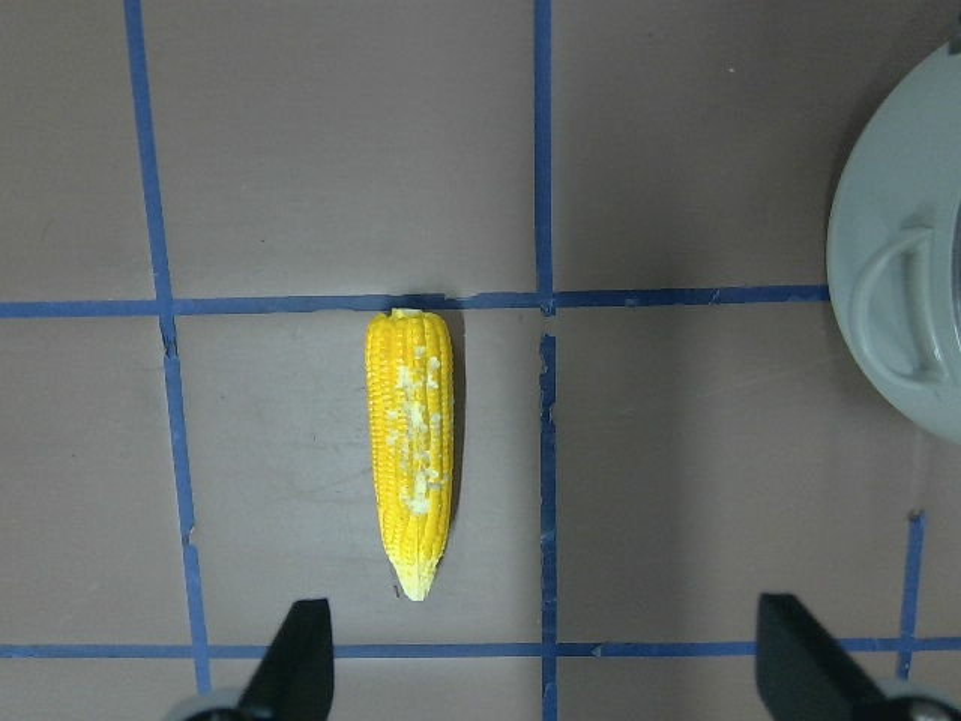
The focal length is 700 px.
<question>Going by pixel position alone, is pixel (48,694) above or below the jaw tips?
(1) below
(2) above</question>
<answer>(1) below</answer>
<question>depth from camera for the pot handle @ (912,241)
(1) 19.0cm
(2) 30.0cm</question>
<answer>(2) 30.0cm</answer>
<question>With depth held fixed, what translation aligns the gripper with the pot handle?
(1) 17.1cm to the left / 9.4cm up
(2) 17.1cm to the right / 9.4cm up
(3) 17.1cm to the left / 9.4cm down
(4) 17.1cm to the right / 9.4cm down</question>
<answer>(2) 17.1cm to the right / 9.4cm up</answer>
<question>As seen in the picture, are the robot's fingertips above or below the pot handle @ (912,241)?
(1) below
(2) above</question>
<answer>(1) below</answer>
